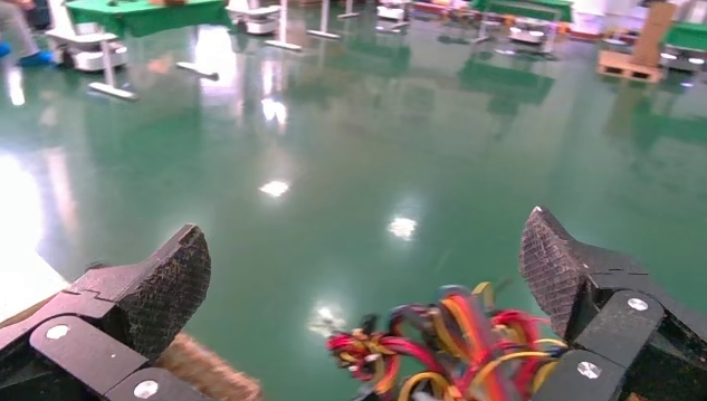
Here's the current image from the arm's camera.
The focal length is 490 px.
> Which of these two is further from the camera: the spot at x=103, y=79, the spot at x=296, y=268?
The spot at x=103, y=79
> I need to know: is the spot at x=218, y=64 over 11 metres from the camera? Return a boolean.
False
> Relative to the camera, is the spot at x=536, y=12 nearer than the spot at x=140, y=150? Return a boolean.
False
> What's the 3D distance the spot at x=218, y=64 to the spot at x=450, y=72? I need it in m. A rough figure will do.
Roughly 2.3 metres
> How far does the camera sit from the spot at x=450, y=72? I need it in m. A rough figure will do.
Roughly 5.0 metres
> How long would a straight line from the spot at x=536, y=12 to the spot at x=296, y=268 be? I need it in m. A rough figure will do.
Roughly 5.9 metres
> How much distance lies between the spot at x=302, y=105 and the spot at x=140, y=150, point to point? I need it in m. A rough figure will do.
Roughly 1.3 metres
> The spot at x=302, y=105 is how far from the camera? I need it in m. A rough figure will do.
Roughly 3.8 metres
